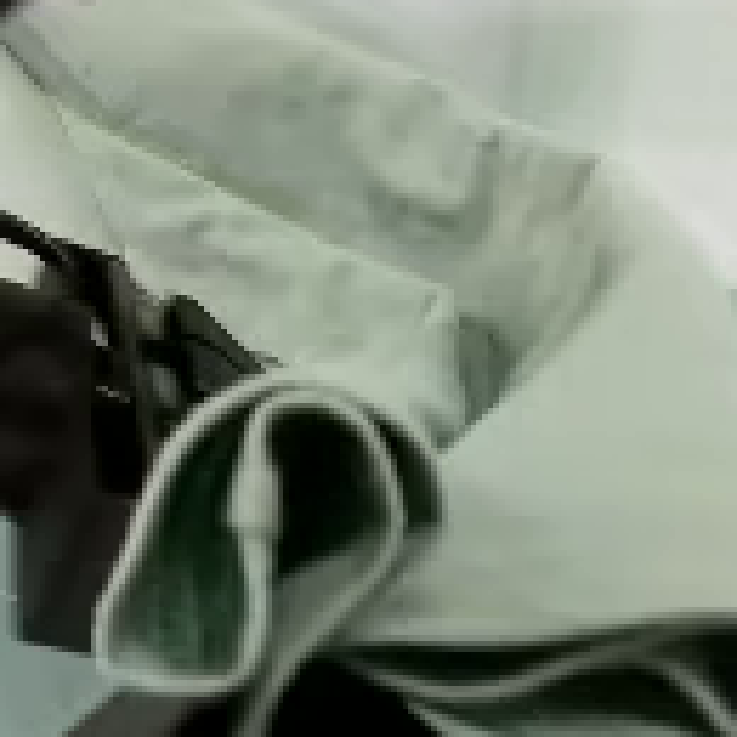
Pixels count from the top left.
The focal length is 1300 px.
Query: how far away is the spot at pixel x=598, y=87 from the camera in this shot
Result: 41.3 cm
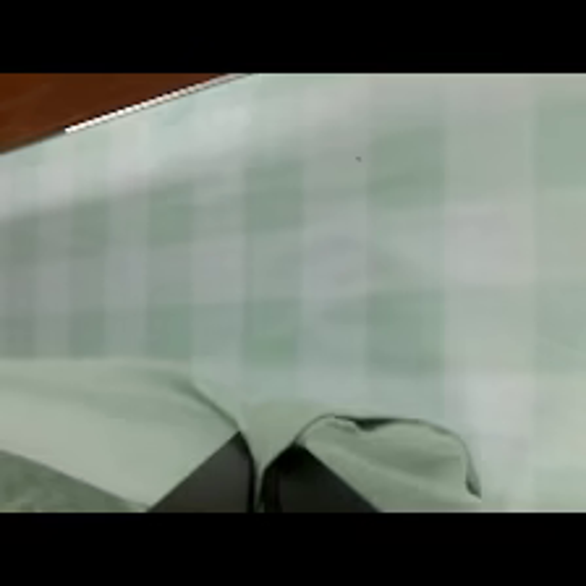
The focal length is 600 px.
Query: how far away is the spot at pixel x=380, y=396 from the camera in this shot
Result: 31.9 cm
